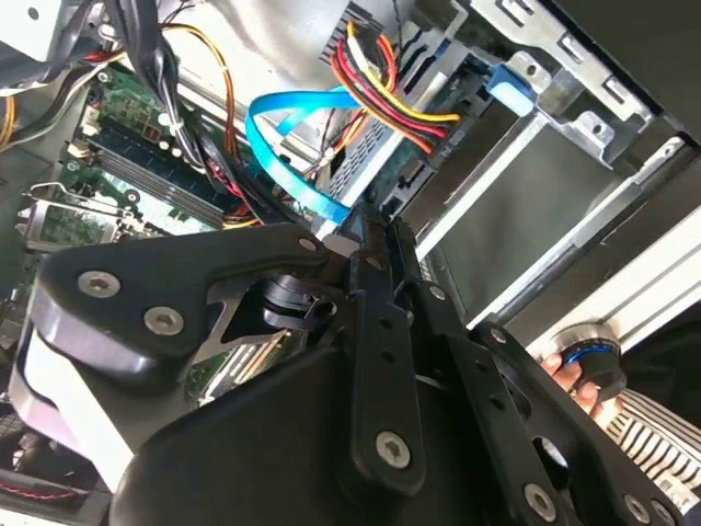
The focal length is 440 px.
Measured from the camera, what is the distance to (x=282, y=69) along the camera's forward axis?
0.293 meters

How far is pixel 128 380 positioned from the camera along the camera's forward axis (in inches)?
2.59

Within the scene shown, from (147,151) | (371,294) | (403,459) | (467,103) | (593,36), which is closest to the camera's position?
(403,459)

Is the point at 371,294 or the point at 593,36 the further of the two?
the point at 593,36

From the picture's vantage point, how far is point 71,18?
195 mm

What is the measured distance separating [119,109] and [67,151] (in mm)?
54

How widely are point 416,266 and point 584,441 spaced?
0.213ft

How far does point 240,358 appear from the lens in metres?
0.325

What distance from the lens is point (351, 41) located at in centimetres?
15.4

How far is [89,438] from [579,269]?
0.577 feet

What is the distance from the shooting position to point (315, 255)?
114mm

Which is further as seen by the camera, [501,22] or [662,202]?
[662,202]

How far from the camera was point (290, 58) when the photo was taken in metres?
0.290

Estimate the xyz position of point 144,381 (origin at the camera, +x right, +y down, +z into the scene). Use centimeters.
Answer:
(-3.1, 1.8, 6.6)

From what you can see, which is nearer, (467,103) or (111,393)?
(111,393)

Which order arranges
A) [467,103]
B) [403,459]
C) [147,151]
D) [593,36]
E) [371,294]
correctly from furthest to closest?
1. [147,151]
2. [467,103]
3. [593,36]
4. [371,294]
5. [403,459]

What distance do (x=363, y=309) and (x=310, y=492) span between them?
41 millimetres

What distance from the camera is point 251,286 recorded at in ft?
0.320

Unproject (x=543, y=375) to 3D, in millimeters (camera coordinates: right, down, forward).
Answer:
(49, 29, 109)

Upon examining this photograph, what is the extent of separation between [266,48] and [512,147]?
0.632 feet

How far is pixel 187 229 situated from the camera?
0.342 metres

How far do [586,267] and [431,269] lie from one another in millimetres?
120

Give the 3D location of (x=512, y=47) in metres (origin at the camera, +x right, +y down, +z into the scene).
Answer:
(0.058, -0.075, 0.151)
